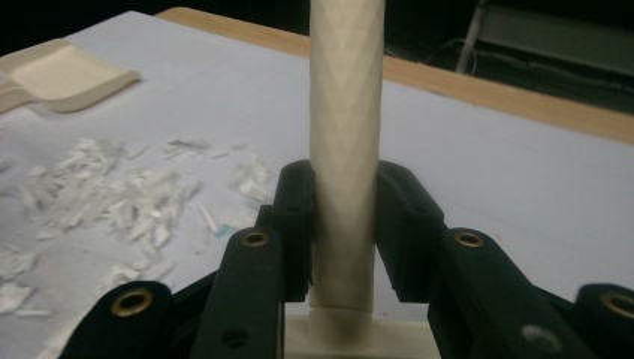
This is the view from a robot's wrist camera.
From where this photo was taken, how far away is the brush handle at (344, 150) (millimetres)?
92mm.
What is the distance between the camera and point (506, 24) (millimetres)?
1397mm.
Any idea how far point (239, 235) is from point (344, 229) (millimetres)?
32mm.
How far does point (334, 202) lie from the point of view of this shot (millimetres)?
94mm.
How far off is point (562, 23) from the brush handle at (344, 150) (millimetres)?
1684mm.
